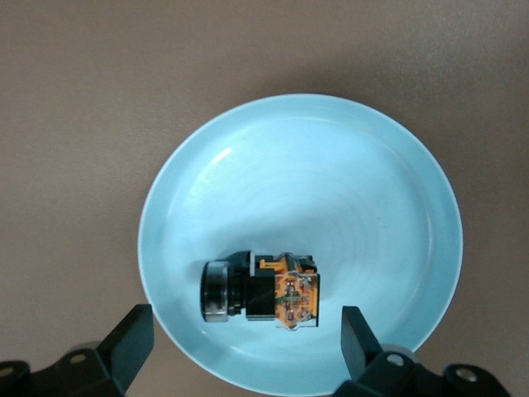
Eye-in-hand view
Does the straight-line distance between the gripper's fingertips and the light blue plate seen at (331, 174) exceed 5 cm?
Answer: yes
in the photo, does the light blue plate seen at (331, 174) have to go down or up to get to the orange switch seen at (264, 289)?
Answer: down
